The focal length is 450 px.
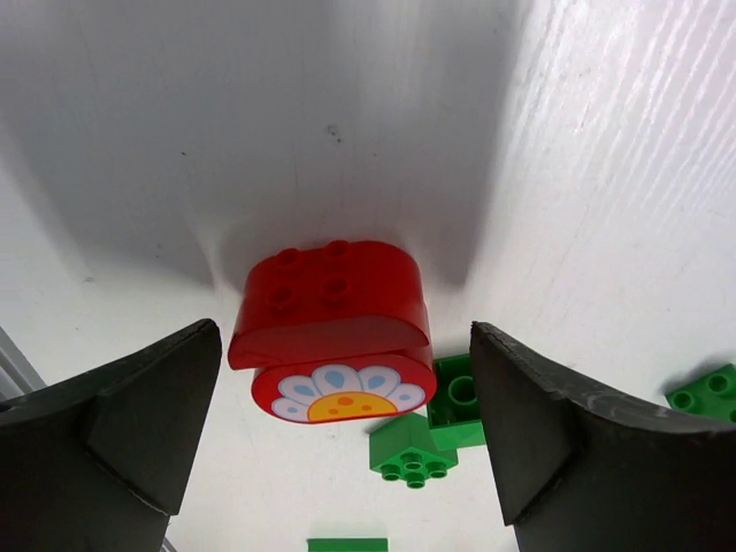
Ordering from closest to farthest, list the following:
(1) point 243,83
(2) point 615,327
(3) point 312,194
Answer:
(1) point 243,83
(3) point 312,194
(2) point 615,327

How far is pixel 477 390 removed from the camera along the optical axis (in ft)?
0.46

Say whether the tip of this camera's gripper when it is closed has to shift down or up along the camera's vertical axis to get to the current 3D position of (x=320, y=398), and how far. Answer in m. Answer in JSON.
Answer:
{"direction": "down", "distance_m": 0.023}

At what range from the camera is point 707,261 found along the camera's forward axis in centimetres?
15.3

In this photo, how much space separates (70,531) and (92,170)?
0.10 metres

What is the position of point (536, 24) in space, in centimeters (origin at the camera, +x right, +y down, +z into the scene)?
(4.1, -5.9, 10.3)

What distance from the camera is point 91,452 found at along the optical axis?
7.9cm

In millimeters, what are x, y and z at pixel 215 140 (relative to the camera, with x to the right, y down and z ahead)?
(-40, -38, 124)

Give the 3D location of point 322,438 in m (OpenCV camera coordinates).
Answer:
(-0.020, 0.085, 0.242)

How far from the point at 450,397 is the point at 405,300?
6.7 cm

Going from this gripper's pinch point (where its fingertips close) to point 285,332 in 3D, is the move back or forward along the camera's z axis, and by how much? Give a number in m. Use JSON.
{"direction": "back", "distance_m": 0.020}

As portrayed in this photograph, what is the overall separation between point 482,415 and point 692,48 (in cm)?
10.9

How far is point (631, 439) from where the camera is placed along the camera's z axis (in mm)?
61

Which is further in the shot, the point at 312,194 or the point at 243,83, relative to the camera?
the point at 312,194

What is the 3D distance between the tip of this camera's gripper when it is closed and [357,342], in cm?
1.8

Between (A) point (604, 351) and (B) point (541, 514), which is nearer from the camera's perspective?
(B) point (541, 514)

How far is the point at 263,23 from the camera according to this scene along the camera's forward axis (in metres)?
0.10

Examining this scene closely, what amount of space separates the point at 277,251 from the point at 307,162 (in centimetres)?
3.5

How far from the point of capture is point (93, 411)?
0.08 m

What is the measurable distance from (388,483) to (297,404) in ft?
0.52

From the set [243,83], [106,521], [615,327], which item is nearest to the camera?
[106,521]

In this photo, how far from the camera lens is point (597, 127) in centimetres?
12.0

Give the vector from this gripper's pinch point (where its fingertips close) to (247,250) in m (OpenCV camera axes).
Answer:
(-0.032, -0.027, 0.002)

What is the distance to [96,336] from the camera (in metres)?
0.18

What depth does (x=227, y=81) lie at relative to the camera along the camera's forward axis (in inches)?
4.45

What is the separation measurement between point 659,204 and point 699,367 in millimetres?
101

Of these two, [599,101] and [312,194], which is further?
[312,194]
